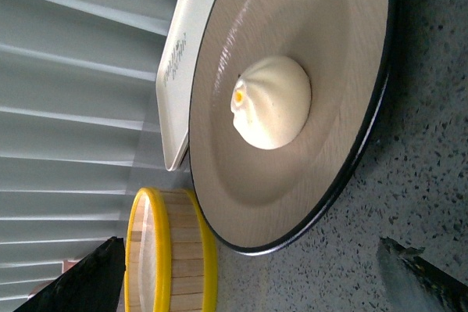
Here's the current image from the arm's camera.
From the fingertips, the distance to the taupe plate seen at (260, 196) comes to 11.3 cm.
